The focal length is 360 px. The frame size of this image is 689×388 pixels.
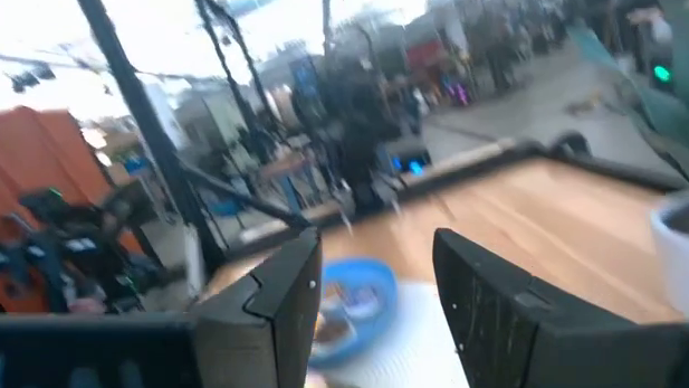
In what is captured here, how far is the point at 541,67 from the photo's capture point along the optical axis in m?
3.814

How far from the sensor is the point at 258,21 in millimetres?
3172

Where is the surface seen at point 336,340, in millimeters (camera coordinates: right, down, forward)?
(-9, 158, 390)

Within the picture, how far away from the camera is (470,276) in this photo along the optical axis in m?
0.080

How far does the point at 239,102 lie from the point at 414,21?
83.84 inches

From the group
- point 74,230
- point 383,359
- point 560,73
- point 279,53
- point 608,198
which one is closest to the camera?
point 383,359

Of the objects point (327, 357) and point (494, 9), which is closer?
point (327, 357)

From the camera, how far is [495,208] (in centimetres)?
60.0

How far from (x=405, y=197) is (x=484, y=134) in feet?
8.050

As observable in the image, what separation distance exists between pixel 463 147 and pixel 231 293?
9.839 ft

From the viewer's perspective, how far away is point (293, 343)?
0.264ft

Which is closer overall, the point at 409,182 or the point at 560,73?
the point at 409,182

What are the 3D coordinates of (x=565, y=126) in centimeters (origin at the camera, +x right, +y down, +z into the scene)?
(156.0, -47.3, 251.5)

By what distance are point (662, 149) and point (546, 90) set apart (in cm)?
388.8

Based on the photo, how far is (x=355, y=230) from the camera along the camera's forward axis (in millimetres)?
726

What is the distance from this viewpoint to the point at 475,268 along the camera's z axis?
0.079 m

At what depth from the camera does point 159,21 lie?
298.8 cm

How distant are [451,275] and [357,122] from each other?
528mm

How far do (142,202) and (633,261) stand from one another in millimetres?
840

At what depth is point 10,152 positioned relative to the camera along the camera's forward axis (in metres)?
1.885

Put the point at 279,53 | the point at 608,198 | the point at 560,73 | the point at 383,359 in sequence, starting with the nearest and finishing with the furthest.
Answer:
the point at 383,359
the point at 608,198
the point at 279,53
the point at 560,73

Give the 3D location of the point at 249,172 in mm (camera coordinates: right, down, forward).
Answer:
(-437, -98, 1657)

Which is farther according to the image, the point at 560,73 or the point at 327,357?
the point at 560,73
